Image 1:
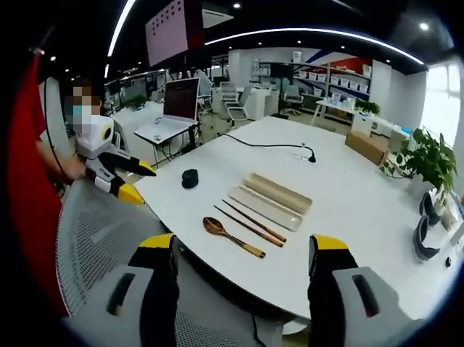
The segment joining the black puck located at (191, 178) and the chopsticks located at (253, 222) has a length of 26.8 cm.
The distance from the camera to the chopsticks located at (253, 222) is 39.7 cm.
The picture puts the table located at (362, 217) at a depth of 37.0 cm.
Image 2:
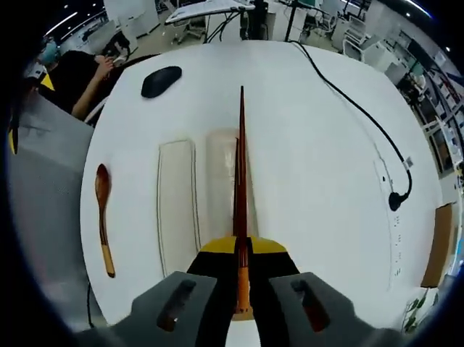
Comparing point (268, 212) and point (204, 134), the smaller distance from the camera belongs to point (268, 212).
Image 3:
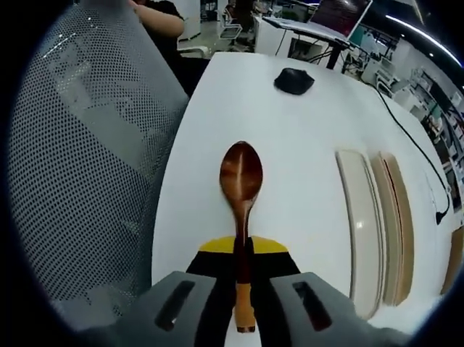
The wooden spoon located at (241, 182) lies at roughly 14.0 cm from the camera.
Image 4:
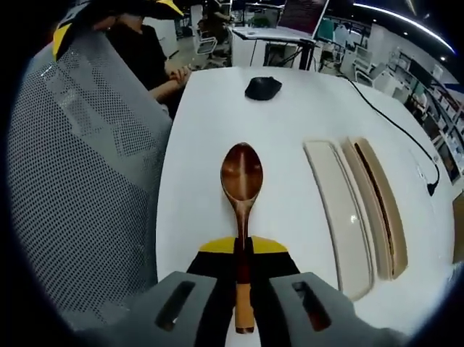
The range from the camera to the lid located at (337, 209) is 15.8 cm.
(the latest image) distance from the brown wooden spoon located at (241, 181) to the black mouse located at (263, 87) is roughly 22.9 cm
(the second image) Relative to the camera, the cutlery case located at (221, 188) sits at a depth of 18.6 cm.
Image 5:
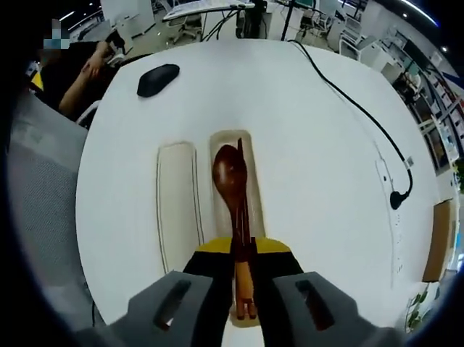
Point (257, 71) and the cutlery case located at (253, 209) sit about 26.8 cm from each other.
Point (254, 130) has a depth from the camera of 21.3 cm.
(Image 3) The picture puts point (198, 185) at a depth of 14.6 cm.
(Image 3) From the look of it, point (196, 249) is 11.4 cm from the camera.
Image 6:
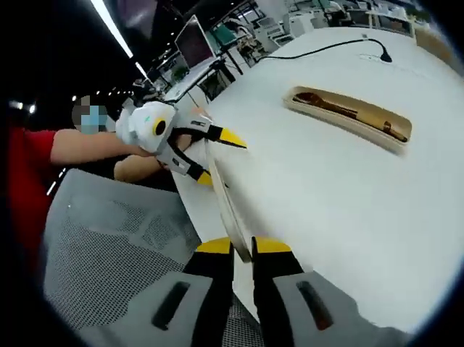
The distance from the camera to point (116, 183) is 24.3 cm.
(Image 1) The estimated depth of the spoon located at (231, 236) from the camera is 35.2 cm.
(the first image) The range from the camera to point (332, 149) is 78.4 cm.
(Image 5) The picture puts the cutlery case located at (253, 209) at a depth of 16.4 cm.
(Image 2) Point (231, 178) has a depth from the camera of 19.1 cm.
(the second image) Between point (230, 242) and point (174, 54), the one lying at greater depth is point (174, 54).
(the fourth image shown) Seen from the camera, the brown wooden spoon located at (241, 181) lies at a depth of 14.0 cm.
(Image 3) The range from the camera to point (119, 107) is 11.2 cm.
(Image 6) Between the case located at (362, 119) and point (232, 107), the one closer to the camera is the case located at (362, 119).
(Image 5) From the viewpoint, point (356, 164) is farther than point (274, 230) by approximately 4.1 cm.
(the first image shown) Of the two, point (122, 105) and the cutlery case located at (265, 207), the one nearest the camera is the cutlery case located at (265, 207).
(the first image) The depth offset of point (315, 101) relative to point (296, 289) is 475.7 cm.
